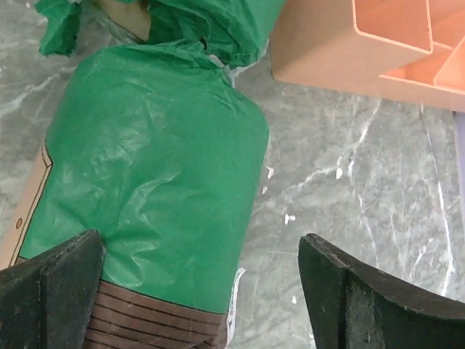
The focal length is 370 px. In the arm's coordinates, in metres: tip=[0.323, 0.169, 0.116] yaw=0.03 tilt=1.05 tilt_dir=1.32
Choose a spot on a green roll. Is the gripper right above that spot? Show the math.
Green roll: at (224, 9)
Where the gripper would land: (196, 237)
Gap right in the picture ≈ 0.017 m
Gap up in the picture ≈ 0.113 m
Picture right, in the arm's axes = (cos(yaw), sin(yaw)) = (cos(0.03), sin(0.03)) = (1.000, 0.030)
Picture up, in the arm's axes = (-sin(yaw), cos(yaw)) = (-0.030, 1.000)
Move = gap right × picture right + gap up × picture up = 0.017 × (1.000, 0.030) + 0.113 × (-0.030, 1.000) = (0.014, 0.114) m
New position = tip + move = (0.323, 0.169) + (0.014, 0.114) = (0.337, 0.283) m
Length of the move = √(0.014² + 0.114²) = 0.115 m
Lined up (within 0.02 m)? 0.115 ≥ 0.02, so no
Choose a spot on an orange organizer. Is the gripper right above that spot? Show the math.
Orange organizer: at (408, 36)
Where the gripper would land: (196, 237)
Gap right in the picture ≈ 0.193 m
Gap up in the picture ≈ 0.154 m
Picture right, in the arm's axes = (cos(yaw), sin(yaw)) = (cos(0.03), sin(0.03)) = (1.000, 0.030)
Picture up, in the arm's axes = (-sin(yaw), cos(yaw)) = (-0.030, 1.000)
Move = gap right × picture right + gap up × picture up = 0.193 × (1.000, 0.030) + 0.154 × (-0.030, 1.000) = (0.188, 0.160) m
New position = tip + move = (0.323, 0.169) + (0.188, 0.160) = (0.511, 0.329) m
Length of the move = √(0.188² + 0.160²) = 0.247 m
Lined up (within 0.02 m)? 0.247 ≥ 0.02, so no
